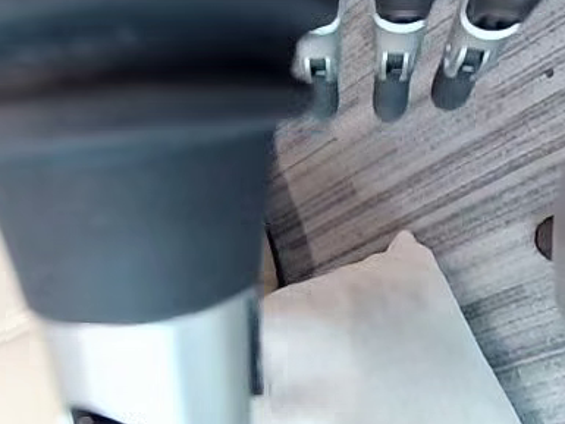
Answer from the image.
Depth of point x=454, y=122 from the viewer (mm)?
598
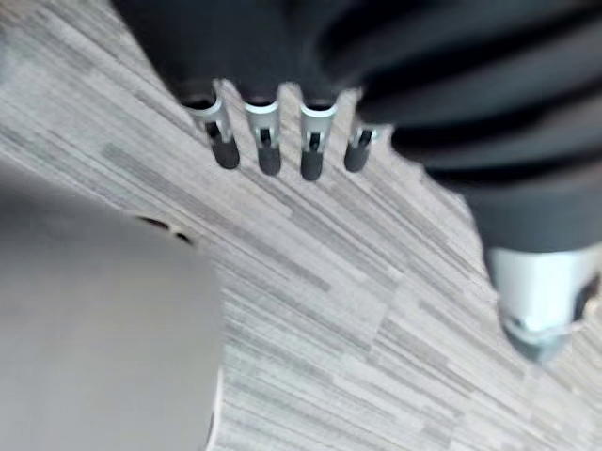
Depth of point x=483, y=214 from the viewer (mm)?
141
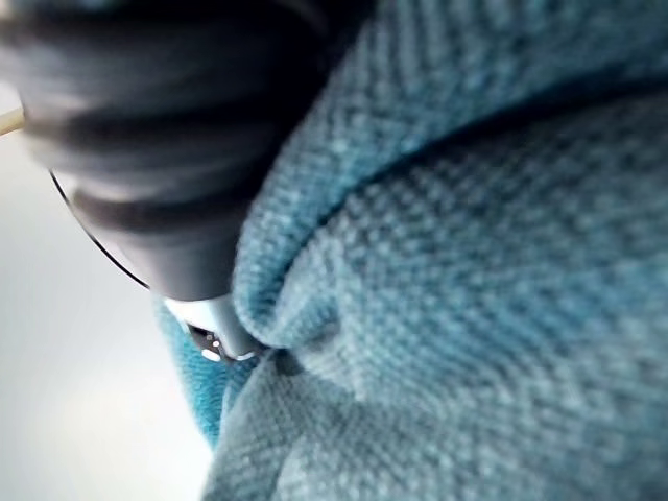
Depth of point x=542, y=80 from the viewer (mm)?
45
